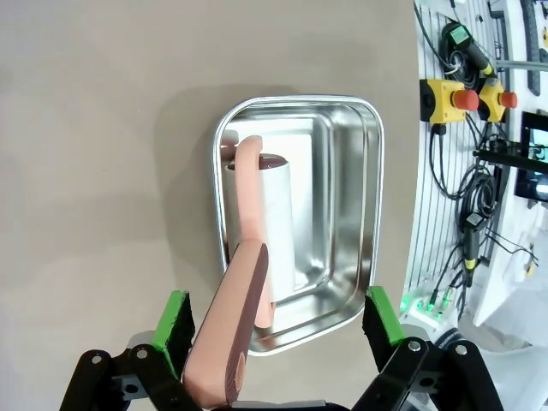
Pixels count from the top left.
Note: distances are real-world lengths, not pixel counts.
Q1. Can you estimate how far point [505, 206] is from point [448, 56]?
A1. Approx. 47.9 cm

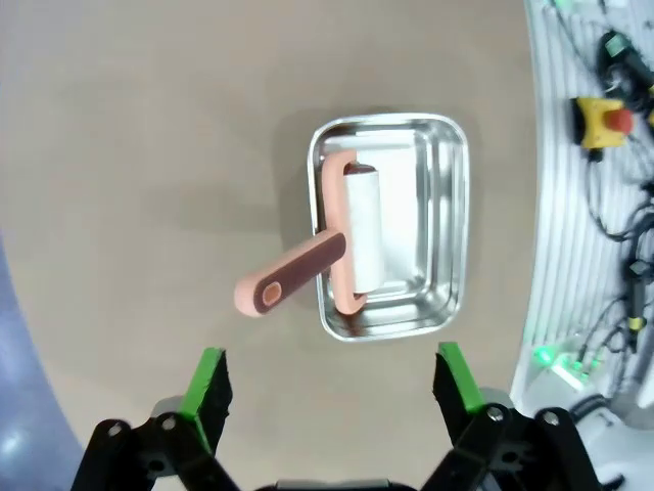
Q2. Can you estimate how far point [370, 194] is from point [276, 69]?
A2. Approx. 13.7 cm

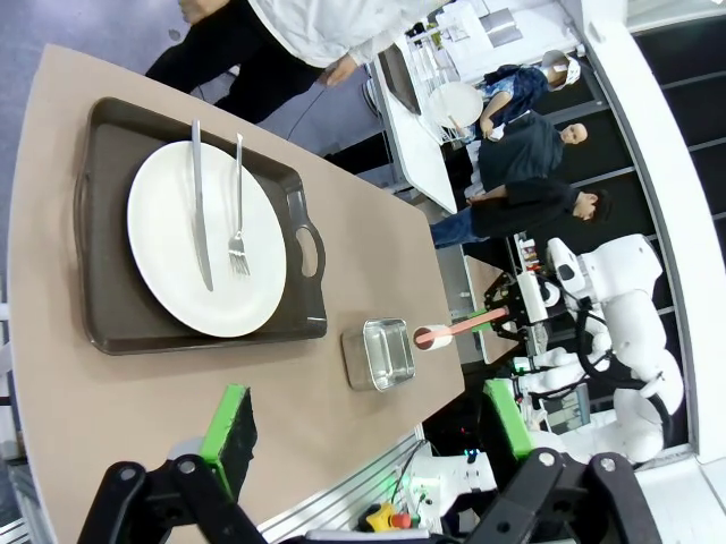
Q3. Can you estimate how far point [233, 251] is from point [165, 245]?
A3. Approx. 11.0 cm

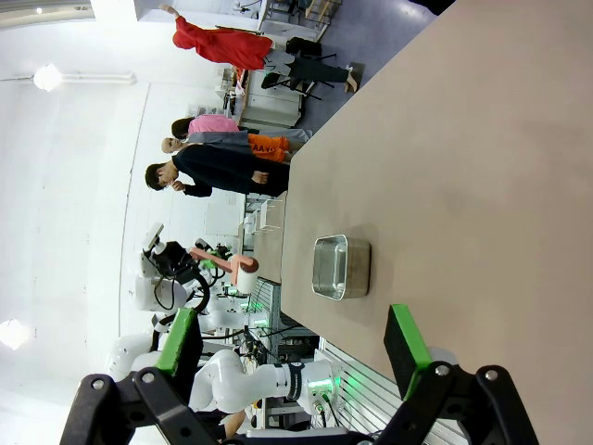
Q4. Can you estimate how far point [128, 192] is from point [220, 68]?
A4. Approx. 237.5 cm

